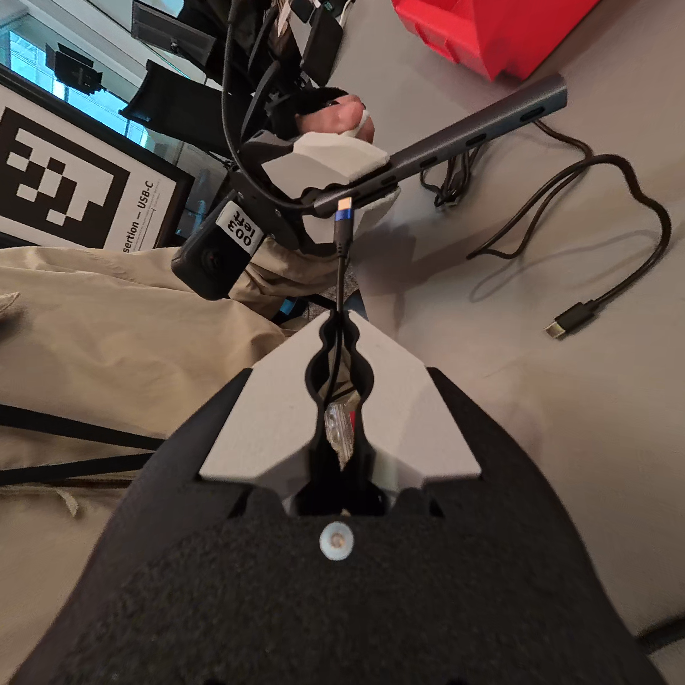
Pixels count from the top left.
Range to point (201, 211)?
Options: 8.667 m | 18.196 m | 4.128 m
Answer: 4.128 m
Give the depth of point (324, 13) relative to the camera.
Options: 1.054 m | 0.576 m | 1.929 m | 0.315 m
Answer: 0.576 m
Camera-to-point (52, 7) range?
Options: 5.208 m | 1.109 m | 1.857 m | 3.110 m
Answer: 3.110 m
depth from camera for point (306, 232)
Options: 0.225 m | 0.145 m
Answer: 0.225 m
